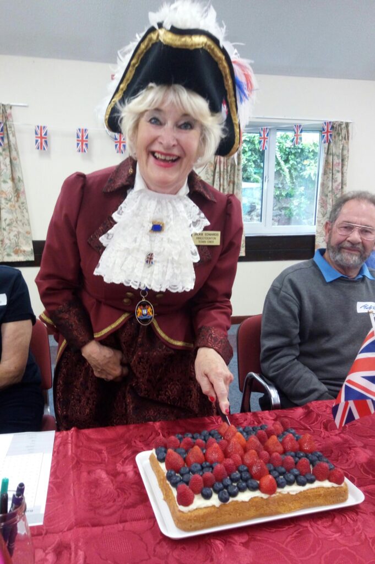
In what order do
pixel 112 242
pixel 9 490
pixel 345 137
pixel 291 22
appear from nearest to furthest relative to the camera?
pixel 9 490 → pixel 112 242 → pixel 291 22 → pixel 345 137

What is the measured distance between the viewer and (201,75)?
123cm

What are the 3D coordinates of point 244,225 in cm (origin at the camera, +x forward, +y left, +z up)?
(541, -72, 70)

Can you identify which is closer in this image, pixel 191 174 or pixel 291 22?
pixel 191 174

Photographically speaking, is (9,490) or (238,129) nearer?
(9,490)

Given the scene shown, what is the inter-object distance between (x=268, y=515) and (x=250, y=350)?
47.1 inches

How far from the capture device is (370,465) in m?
1.22

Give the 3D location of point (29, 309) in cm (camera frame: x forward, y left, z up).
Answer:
(181, 66, -11)

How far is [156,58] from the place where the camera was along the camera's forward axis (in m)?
1.20

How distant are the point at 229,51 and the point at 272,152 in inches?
167

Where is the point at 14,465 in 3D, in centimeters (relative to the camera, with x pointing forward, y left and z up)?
(113, 45, -48)

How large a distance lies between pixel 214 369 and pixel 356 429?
536mm

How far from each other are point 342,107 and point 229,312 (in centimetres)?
474

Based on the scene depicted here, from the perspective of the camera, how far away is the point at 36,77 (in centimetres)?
443

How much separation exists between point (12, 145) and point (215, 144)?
12.3 feet

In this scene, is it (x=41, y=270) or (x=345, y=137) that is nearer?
(x=41, y=270)

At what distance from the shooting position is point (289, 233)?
5.59 metres

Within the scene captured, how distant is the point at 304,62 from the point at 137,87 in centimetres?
414

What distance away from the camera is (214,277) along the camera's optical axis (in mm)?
1548

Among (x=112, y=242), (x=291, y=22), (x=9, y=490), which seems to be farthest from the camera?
(x=291, y=22)

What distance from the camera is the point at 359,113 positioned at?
17.7 ft

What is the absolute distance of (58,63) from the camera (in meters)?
4.45

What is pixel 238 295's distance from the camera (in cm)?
554
